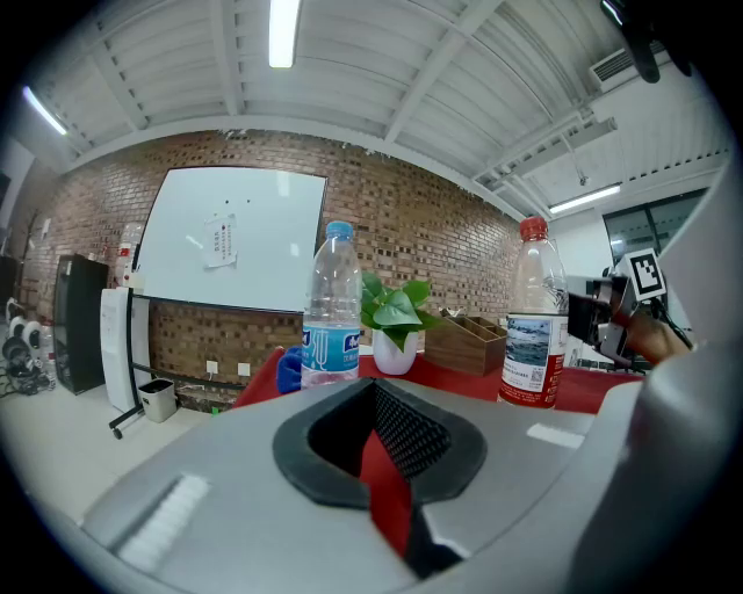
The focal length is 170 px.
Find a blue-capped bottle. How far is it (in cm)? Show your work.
Location: (332, 308)
Edge pixels: (309, 303), (360, 306)
Span in pixels = √((360 − 309)² + (306 − 303)²) = 51 px
True span ≈ 5.4 cm
Depth = focal length × true span ÷ span in pixels = 170 × 5.4 ÷ 51 = 18.0 cm
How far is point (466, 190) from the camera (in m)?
1.984
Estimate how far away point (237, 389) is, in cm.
101.3
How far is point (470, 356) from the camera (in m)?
0.344
